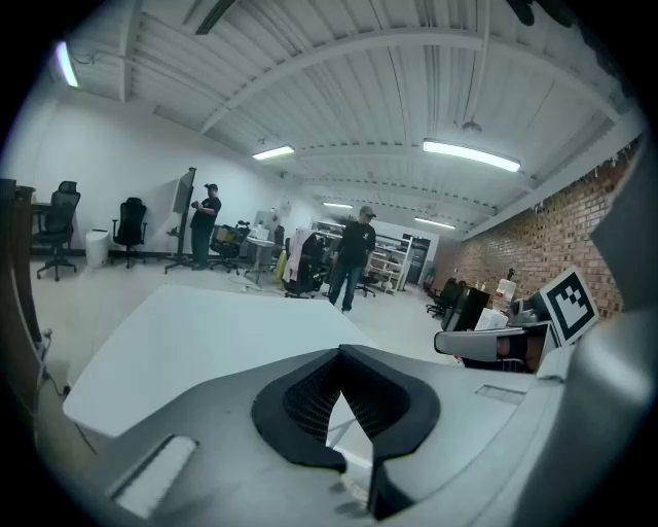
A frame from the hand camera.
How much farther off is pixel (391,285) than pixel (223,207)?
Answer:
1.51m
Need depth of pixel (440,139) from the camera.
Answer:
1.49m
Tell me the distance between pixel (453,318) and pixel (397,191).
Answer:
3.01m
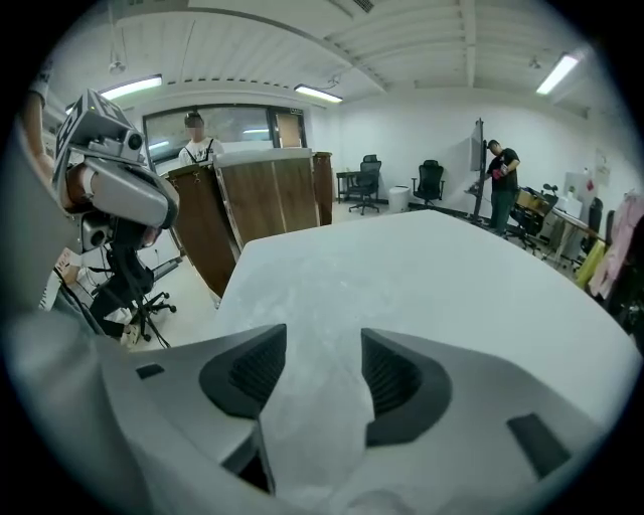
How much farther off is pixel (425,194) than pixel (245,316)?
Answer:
2.38m
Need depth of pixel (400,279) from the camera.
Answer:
0.20m
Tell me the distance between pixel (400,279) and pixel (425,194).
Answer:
3.28m
